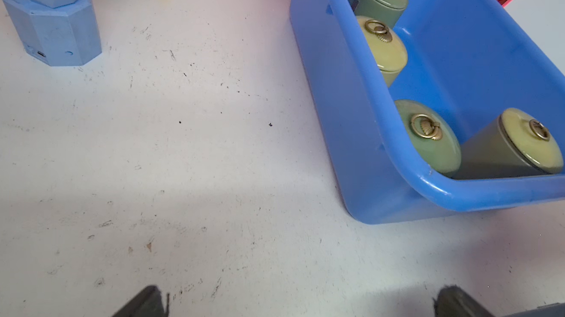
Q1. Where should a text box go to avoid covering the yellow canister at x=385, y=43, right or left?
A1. left

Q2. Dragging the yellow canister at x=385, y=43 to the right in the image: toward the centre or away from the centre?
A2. away from the centre

